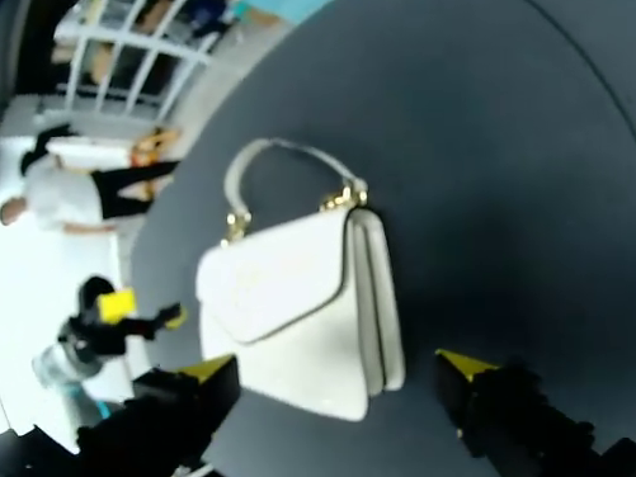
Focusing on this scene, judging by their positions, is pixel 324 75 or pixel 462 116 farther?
pixel 324 75

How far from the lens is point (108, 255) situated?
2136 millimetres

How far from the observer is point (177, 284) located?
465 mm

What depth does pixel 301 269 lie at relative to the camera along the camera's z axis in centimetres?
16.9

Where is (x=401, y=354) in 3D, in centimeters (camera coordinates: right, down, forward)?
(5.7, 7.9, 16.6)

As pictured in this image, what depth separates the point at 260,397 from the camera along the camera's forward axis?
29.4 cm

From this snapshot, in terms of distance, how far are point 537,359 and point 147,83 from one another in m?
4.25

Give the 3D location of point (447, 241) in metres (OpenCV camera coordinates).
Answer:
(0.084, 0.001, 0.163)

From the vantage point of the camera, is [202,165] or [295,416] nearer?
[295,416]

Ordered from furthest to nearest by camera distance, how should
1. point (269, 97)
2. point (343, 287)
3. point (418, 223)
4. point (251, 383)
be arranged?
point (269, 97) > point (251, 383) > point (418, 223) > point (343, 287)

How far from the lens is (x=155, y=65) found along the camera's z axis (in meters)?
2.51

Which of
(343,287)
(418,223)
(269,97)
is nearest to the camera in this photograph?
(343,287)

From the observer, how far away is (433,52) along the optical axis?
0.542 feet

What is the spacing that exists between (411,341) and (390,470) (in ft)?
0.46

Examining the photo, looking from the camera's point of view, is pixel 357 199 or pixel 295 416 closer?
pixel 357 199

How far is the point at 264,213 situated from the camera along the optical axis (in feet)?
0.93

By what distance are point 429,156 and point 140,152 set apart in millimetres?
3548

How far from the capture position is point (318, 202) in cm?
23.6

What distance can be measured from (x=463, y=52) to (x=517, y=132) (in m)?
0.08

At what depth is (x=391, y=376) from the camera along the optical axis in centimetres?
16.0

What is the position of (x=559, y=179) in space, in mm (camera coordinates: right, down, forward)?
(145, -40, 113)

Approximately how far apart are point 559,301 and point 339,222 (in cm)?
14.6

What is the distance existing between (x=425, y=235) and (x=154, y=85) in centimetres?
414.5
